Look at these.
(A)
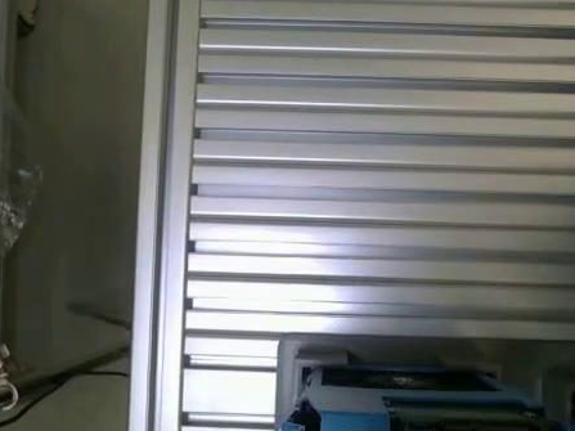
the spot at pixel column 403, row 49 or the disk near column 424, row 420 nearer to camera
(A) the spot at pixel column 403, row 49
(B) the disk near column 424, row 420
(B) the disk near column 424, row 420

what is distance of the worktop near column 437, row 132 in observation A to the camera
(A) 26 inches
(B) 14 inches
(B) 14 inches

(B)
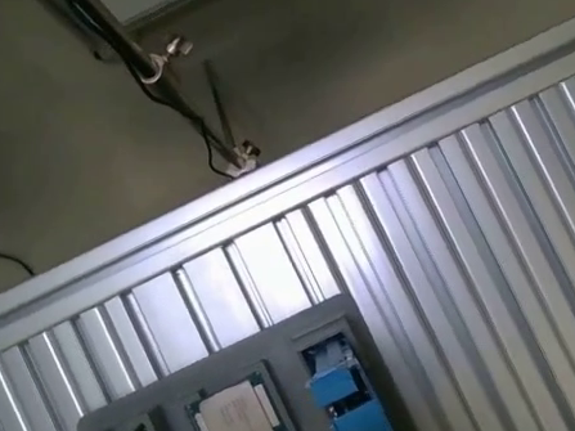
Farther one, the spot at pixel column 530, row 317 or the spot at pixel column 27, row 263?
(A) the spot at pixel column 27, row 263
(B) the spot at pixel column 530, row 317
(A) the spot at pixel column 27, row 263

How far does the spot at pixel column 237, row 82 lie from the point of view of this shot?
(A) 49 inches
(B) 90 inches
(A) 49 inches

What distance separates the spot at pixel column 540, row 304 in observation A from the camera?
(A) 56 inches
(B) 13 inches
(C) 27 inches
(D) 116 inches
(B) 13 inches

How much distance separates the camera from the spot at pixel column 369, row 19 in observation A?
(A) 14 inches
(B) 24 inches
(A) 14 inches

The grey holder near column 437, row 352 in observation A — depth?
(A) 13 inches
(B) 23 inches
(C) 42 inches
(A) 13 inches

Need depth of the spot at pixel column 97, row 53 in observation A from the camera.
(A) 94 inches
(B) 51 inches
(B) 51 inches

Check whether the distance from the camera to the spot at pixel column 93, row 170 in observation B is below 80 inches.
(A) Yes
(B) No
(A) Yes

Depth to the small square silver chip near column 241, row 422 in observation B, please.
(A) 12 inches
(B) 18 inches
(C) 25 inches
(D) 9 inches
(A) 12 inches

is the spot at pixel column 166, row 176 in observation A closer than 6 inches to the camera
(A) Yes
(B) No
(B) No

